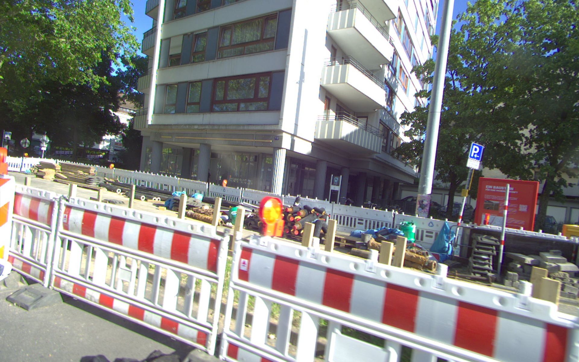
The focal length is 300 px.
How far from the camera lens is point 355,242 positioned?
9212mm

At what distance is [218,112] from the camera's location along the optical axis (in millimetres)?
15795

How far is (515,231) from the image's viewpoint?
317 inches

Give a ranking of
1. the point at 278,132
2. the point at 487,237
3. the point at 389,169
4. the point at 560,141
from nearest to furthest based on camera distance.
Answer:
the point at 487,237 → the point at 278,132 → the point at 560,141 → the point at 389,169

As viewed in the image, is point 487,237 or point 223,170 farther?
point 223,170

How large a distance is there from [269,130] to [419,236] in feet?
26.3

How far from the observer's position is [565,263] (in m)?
6.24

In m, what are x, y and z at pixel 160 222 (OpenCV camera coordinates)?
(-4.14, 1.01, 9.49)

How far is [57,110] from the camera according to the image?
29706mm

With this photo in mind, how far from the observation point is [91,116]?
110 ft

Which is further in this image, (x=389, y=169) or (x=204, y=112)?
(x=389, y=169)

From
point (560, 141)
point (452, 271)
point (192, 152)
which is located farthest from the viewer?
point (192, 152)

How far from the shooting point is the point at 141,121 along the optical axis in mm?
21130

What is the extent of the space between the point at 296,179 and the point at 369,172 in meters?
7.24

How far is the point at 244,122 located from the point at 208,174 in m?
3.96

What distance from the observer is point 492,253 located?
22.3ft

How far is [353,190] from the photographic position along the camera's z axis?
95.0 ft

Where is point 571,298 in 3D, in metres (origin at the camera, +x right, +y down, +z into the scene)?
(5.70, 2.14, 6.04)

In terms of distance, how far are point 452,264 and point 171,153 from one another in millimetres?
20259

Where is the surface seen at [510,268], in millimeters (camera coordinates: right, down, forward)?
(5166, 1799, 6985)

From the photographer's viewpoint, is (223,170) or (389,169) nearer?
(223,170)

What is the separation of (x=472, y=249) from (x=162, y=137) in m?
17.0

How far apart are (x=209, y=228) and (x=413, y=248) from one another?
245 inches
